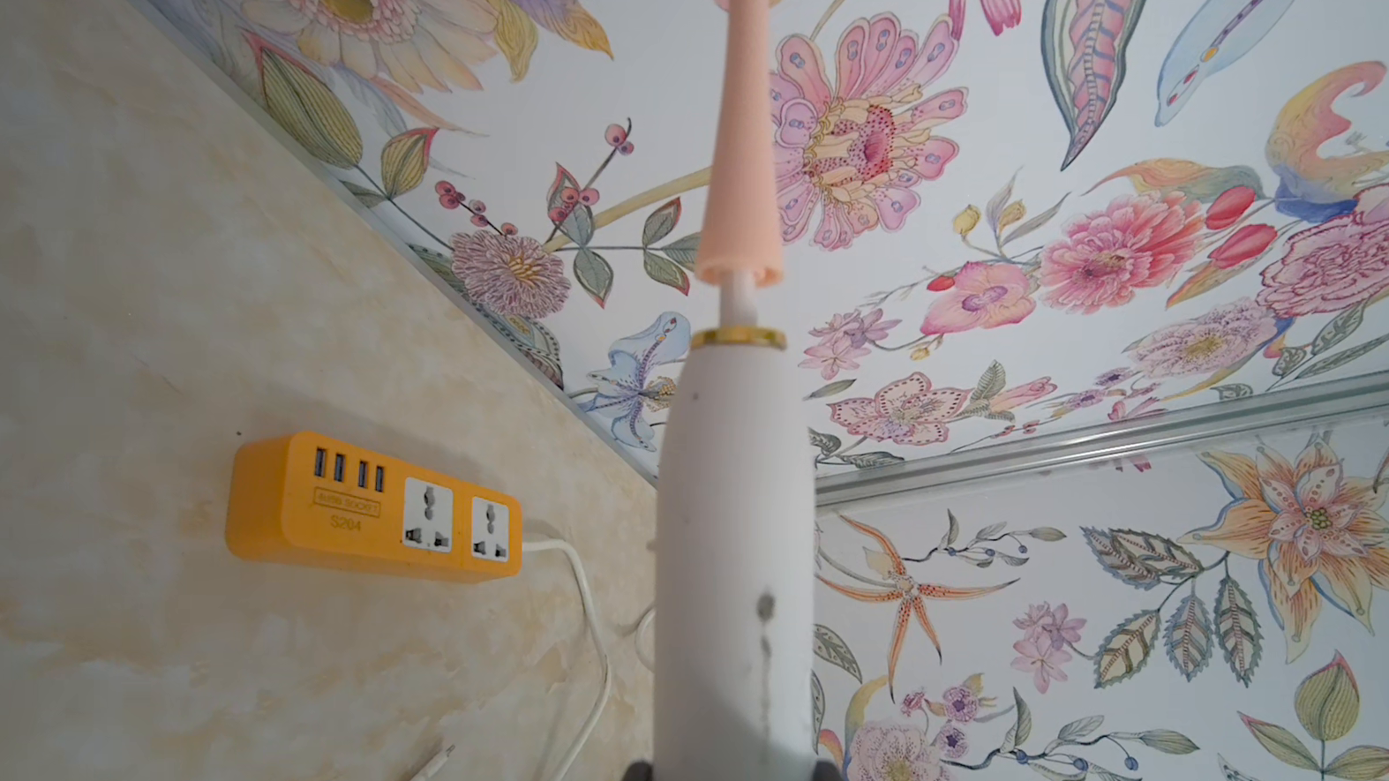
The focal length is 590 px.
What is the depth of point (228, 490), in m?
0.253
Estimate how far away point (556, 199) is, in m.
0.385
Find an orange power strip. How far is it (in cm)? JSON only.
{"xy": [340, 506], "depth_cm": 26.7}
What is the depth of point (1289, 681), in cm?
61.3
